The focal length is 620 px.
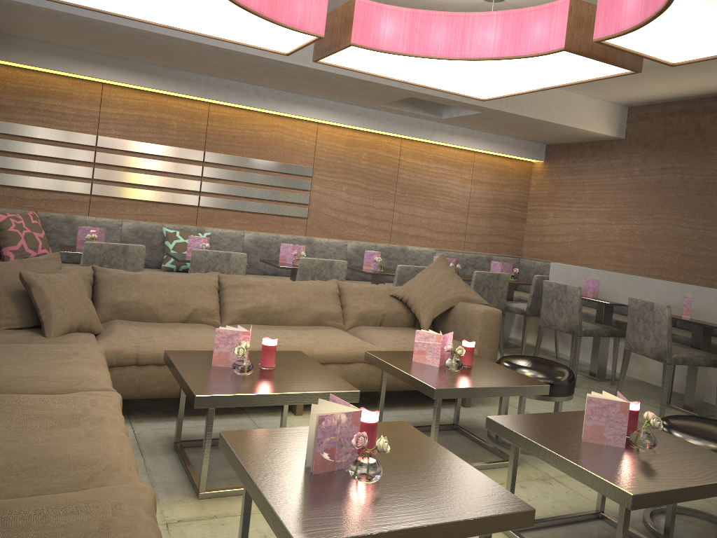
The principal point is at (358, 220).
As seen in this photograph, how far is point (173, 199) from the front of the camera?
5.51 meters

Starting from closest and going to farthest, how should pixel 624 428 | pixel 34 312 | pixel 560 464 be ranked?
pixel 560 464
pixel 624 428
pixel 34 312

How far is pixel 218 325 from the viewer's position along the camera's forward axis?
355 cm

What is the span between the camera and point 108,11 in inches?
111

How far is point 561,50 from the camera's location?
261 cm

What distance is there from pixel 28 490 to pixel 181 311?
2.01 m

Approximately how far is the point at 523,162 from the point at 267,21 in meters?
5.16

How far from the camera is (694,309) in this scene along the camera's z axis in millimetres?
4343

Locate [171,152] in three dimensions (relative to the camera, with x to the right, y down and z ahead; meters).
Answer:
(-1.66, -0.60, 5.48)

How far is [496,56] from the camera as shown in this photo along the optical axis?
9.34 feet

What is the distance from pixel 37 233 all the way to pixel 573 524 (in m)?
4.12

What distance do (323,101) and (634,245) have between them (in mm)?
3306

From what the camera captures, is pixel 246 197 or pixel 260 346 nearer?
pixel 260 346

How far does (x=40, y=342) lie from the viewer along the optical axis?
2761 mm

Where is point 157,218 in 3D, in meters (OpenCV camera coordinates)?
(-1.78, -0.02, 5.48)

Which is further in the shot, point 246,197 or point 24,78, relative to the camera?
point 246,197

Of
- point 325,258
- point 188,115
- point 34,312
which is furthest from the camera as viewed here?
point 325,258

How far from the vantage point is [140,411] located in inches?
123

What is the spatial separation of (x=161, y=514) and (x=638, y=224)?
5197mm

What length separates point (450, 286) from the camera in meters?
4.07

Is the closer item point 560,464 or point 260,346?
point 560,464

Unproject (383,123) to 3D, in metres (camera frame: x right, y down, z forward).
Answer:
(0.25, -0.97, 6.22)

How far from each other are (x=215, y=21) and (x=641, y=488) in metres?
2.44
